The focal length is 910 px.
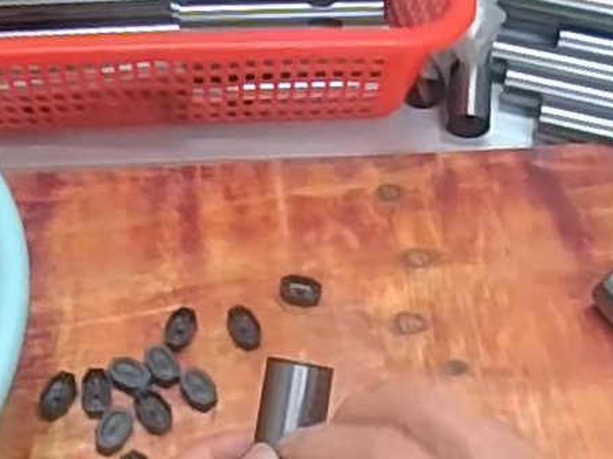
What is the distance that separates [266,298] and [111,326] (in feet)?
0.27

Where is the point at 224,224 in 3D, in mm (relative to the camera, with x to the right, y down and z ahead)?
(-47, -3, 508)

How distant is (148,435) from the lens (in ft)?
1.38

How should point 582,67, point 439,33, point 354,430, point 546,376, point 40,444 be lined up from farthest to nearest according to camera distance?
point 582,67 > point 439,33 > point 546,376 > point 40,444 > point 354,430

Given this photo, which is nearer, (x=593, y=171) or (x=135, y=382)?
(x=135, y=382)

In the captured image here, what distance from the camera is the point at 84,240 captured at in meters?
0.49

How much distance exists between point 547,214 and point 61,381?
28.4cm

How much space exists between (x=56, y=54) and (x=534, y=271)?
28.9cm

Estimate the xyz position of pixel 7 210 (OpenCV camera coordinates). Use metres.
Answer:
(-0.128, -0.008, 0.379)

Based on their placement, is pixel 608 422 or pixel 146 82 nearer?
pixel 608 422

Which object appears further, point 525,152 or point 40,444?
point 525,152

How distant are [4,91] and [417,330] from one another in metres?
0.27

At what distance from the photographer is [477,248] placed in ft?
1.67

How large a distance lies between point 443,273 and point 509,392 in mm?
74

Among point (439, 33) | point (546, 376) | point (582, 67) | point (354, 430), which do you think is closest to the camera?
point (354, 430)

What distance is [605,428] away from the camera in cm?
44.8

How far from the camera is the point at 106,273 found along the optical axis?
48.1 centimetres

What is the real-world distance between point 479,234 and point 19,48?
0.912ft

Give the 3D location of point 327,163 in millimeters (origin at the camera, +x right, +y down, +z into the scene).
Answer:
(12, -39, 541)

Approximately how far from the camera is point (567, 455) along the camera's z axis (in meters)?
0.43

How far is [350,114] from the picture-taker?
1.842 feet

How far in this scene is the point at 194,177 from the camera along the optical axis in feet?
1.74

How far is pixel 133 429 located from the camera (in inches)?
16.58
